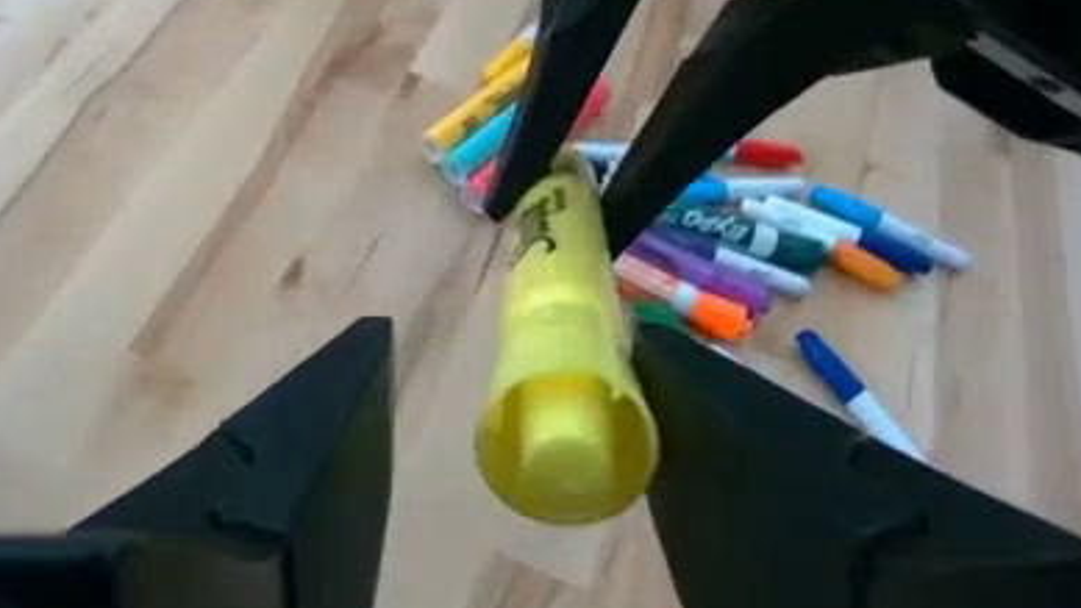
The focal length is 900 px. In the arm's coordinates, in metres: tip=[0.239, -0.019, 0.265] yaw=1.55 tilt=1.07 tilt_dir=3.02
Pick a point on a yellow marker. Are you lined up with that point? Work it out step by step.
Yellow marker: pixel (568, 428)
Where the gripper would land if lowered vertically: (513, 359)
Error right in the image ~ 0.000 m
Error up in the image ~ -0.017 m
Image right, in the arm's axes = (cos(yaw), sin(yaw)) = (cos(1.55), sin(1.55)) = (0.021, 1.000)
Image up, in the arm's axes = (-sin(yaw), cos(yaw)) = (-1.000, 0.021)
Move = error right * image right + error up * image up = 0.000 * (0.021, 1.000) + (-0.017) * (-1.000, 0.021) = (0.017, 0.000) m
Target = tip + move = (0.239, -0.019) + (0.017, 0.000) = (0.256, -0.019) m
Distance to move = sqrt(0.017**2 + 0.000**2) = 0.017 m
Lined up (within 0.02 m)? 0.017 < 0.02, so yes
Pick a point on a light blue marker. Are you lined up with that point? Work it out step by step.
Light blue marker: pixel (840, 204)
Where the gripper would land if lowered vertically: (513, 359)
Error right in the image ~ 0.257 m
Error up in the image ~ 0.259 m
Image right, in the arm's axes = (cos(yaw), sin(yaw)) = (cos(1.55), sin(1.55)) = (0.021, 1.000)
Image up, in the arm's axes = (-sin(yaw), cos(yaw)) = (-1.000, 0.021)
Move = error right * image right + error up * image up = 0.257 * (0.021, 1.000) + 0.259 * (-1.000, 0.021) = (-0.254, 0.262) m
Target = tip + move = (0.239, -0.019) + (-0.254, 0.262) = (-0.015, 0.243) m
Distance to move = sqrt((-0.254)**2 + 0.262**2) = 0.365 m
Lined up (within 0.02 m)? 0.365 >= 0.02, so no
